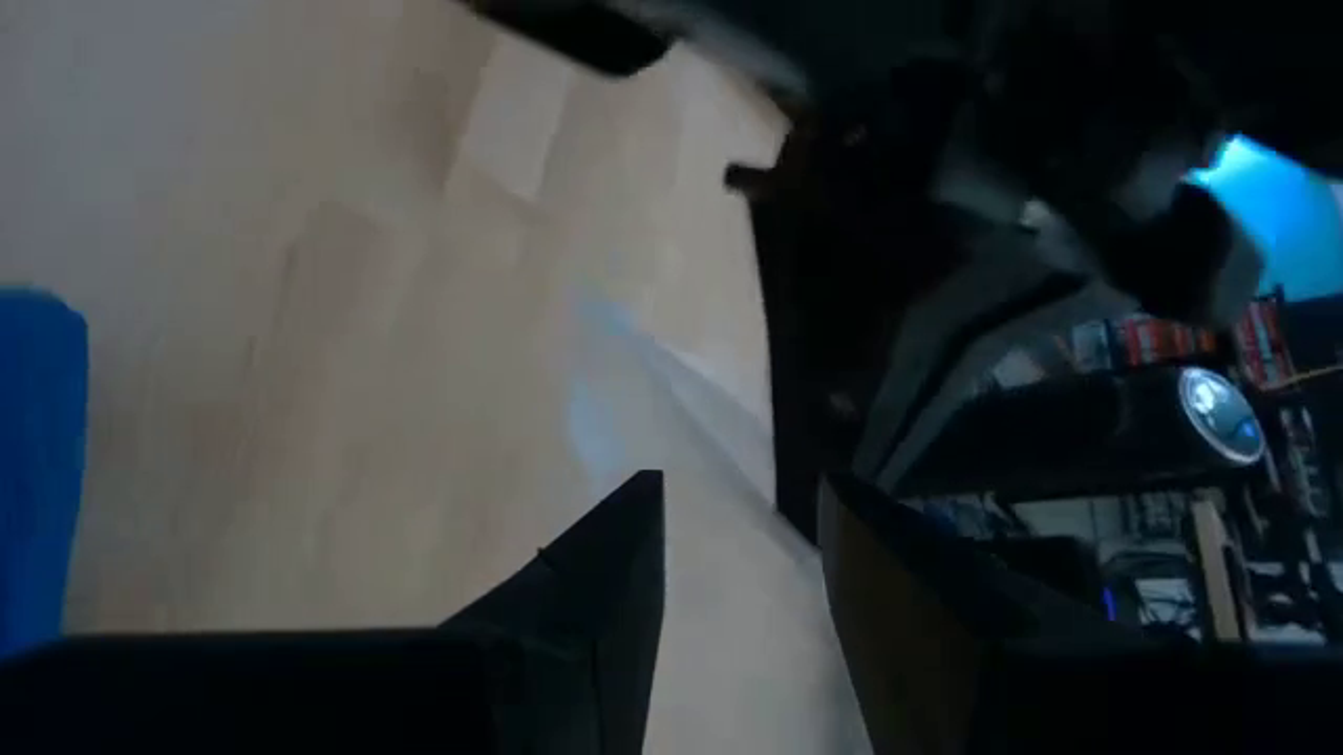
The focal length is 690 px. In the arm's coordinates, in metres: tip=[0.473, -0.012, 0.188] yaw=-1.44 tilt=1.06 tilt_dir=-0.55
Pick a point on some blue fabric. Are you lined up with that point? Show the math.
Blue fabric: pixel (45, 334)
Going straight down, the gripper lands at: (288, 575)
Gap right in the picture ≈ -0.079 m
Gap up in the picture ≈ 0.055 m
Picture right, in the arm's axes = (cos(yaw), sin(yaw)) = (cos(-1.44), sin(-1.44)) = (0.130, -0.991)
Picture up, in the arm's axes = (-sin(yaw), cos(yaw)) = (0.991, 0.130)
Move = gap right × picture right + gap up × picture up = -0.079 × (0.130, -0.991) + 0.055 × (0.991, 0.130) = (0.044, 0.085) m
Target = tip + move = (0.473, -0.012) + (0.044, 0.085) = (0.517, 0.073) m
Length of the move = √(0.044² + 0.085²) = 0.096 m
Lined up (within 0.02 m)? 0.096 ≥ 0.02, so no
